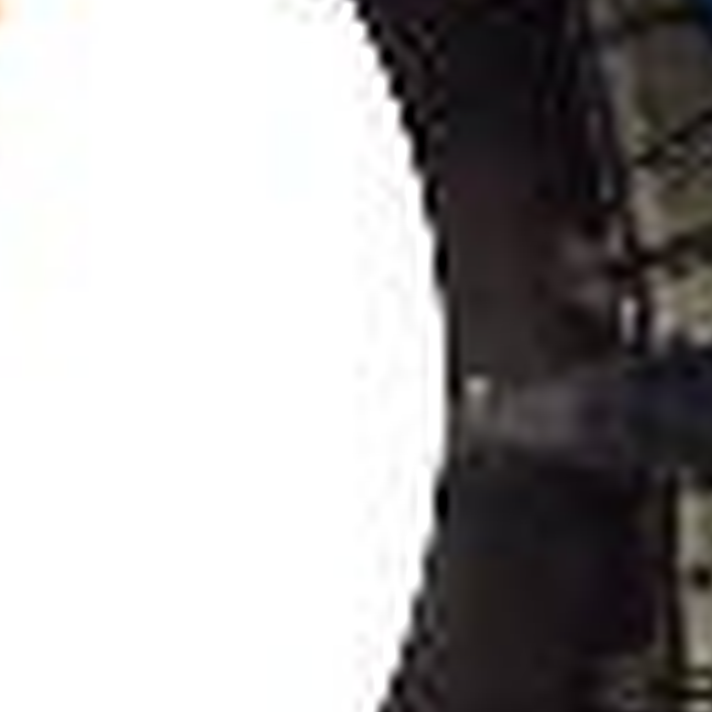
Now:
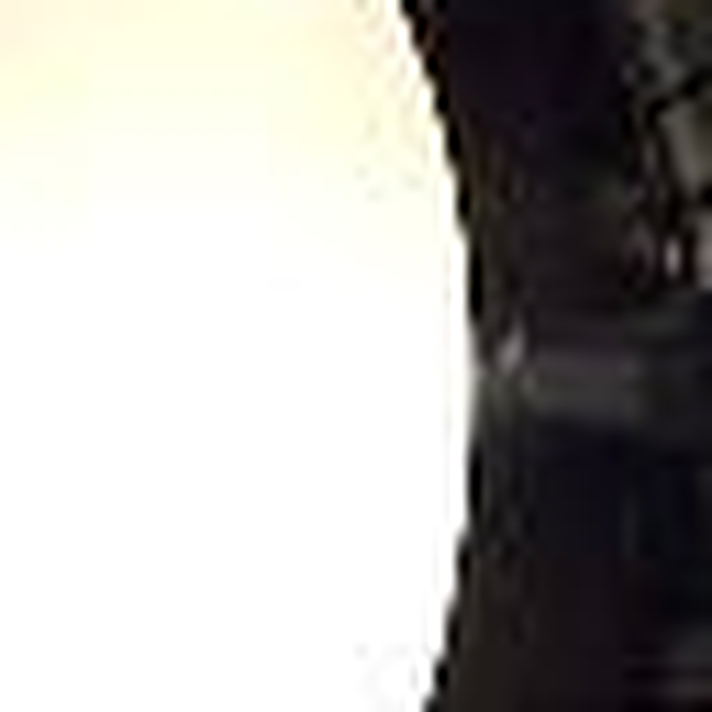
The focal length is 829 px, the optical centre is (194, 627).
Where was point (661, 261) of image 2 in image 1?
[617, 311]
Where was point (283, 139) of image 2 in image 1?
[320, 241]
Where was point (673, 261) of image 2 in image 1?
[628, 311]
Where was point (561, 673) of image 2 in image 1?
[511, 682]
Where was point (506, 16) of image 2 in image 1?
[488, 81]
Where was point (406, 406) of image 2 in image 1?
[395, 435]
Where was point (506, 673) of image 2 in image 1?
[460, 679]
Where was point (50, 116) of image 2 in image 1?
[171, 221]
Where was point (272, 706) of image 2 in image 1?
[300, 635]
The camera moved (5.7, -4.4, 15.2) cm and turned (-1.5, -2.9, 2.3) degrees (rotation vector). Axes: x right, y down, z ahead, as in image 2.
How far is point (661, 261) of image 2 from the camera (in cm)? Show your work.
In image 1: (617, 311)
Lens distortion: too large to triangulate
Depth by eye ≈ 185.9 cm
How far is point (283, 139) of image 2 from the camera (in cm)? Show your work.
In image 1: (320, 241)
Lens distortion: too large to triangulate
Depth by eye ≈ 34.9 cm
